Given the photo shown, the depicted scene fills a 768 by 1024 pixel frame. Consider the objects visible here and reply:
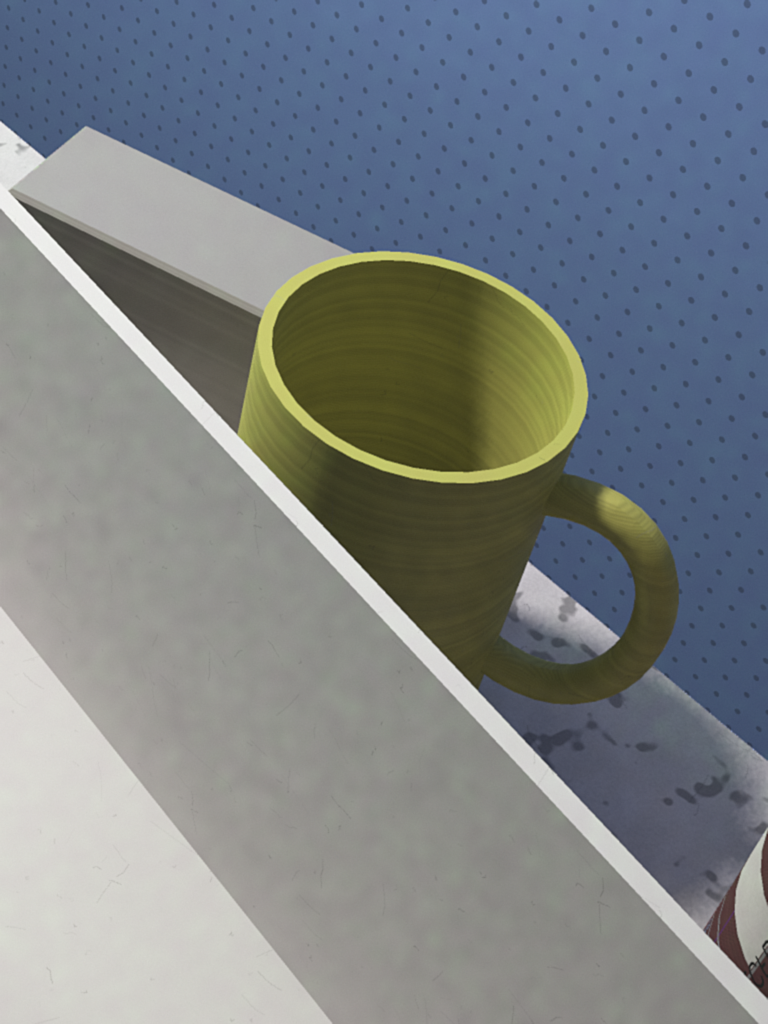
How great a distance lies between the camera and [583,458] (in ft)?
2.151

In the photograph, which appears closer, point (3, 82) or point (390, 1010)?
point (390, 1010)

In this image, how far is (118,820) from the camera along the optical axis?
416mm

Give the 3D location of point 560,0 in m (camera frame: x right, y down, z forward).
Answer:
(0.056, -0.161, 0.573)

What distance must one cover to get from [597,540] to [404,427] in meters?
0.229

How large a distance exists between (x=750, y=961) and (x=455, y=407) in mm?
150

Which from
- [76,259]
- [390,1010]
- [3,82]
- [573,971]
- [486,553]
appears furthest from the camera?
[3,82]

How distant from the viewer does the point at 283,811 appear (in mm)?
374

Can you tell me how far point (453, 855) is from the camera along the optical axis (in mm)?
328

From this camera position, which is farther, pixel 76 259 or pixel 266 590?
pixel 76 259

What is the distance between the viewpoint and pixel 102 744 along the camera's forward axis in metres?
0.429

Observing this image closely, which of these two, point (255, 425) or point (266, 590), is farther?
point (255, 425)

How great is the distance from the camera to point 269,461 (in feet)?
1.275

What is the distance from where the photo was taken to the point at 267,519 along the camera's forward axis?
0.336m

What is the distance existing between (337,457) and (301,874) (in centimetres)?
8.7

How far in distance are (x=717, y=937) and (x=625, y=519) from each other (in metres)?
0.091

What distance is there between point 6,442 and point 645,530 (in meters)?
0.145

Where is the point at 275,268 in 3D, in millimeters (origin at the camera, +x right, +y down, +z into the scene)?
(-28, -63, 472)

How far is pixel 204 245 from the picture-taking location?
0.472 metres

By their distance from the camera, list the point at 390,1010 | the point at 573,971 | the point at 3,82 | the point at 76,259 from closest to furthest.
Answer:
the point at 573,971, the point at 390,1010, the point at 76,259, the point at 3,82

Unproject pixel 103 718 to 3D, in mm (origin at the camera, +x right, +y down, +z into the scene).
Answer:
(-66, 48, 427)

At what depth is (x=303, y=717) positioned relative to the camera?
1.156ft
